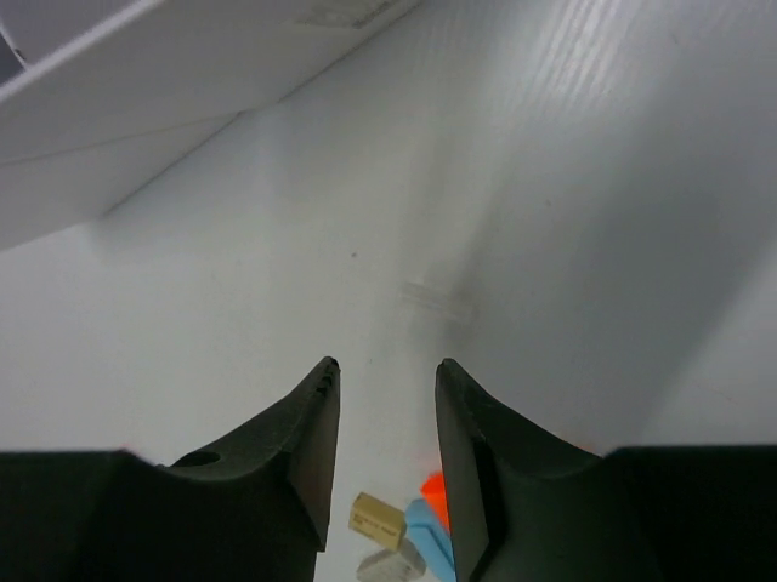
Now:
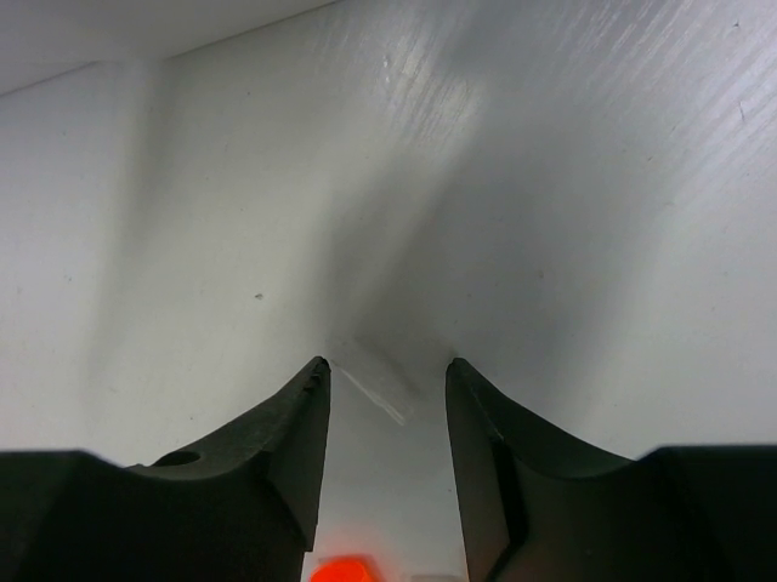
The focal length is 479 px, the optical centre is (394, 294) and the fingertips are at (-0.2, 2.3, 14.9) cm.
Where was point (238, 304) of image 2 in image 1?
[341, 263]
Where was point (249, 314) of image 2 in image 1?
[348, 269]
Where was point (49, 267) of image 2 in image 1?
[227, 256]
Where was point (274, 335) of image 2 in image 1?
[367, 283]
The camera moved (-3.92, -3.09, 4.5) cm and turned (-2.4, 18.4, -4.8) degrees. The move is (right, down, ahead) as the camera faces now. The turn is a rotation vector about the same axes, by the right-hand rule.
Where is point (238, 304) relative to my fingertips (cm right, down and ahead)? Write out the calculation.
Same point in image 1: (341, 263)
Lens distortion: small
Without the rotation = (341, 263) rotated by (2.4, -18.4, 4.8) degrees = (177, 227)
Parallax in y = 227 - 304 = -77 px
Pixels from centre = 227 - 294 = -67 px
Depth = (focal length * move down - pixels from centre * move ahead) / parallax = (479 * (-3.09) - (-67) * 4.5) / (-77) = (-1480.11 - (-301.5)) / (-77) = -1178.61 / (-77) = 15.3 cm
Right of the camera = (x - centre x) * depth / focal length = (238 - 394) * 15.3 / 479 = -5.0 cm
Down from the camera = (y - centre y) * depth / focal length = (304 - 294) * 15.3 / 479 = 0.3 cm
From the fingertips = (right, down, depth) - fingertips = (-5.0, 0.3, 15.3) - (-0.2, 2.3, 14.9) = (-4.8, -2.0, 0.4) cm
Would closing now pinch that exact spot? no
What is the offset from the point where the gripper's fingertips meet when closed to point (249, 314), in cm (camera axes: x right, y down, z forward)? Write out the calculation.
Same point in image 1: (348, 269)
Lens distortion: small
Without the rotation = (348, 269) rotated by (2.4, -18.4, 4.8) degrees = (185, 235)
Parallax in y = 235 - 314 = -79 px
Pixels from centre = 235 - 294 = -59 px
Depth = (focal length * move down - pixels from centre * move ahead) / parallax = (479 * (-3.09) - (-59) * 4.5) / (-79) = (-1480.11 - (-265.5)) / (-79) = -1214.61 / (-79) = 15.4 cm
Right of the camera = (x - centre x) * depth / focal length = (249 - 394) * 15.4 / 479 = -4.7 cm
Down from the camera = (y - centre y) * depth / focal length = (314 - 294) * 15.4 / 479 = 0.6 cm
From the fingertips = (right, down, depth) - fingertips = (-4.7, 0.6, 15.4) - (-0.2, 2.3, 14.9) = (-4.5, -1.7, 0.5) cm
Would closing now pinch that exact spot? no
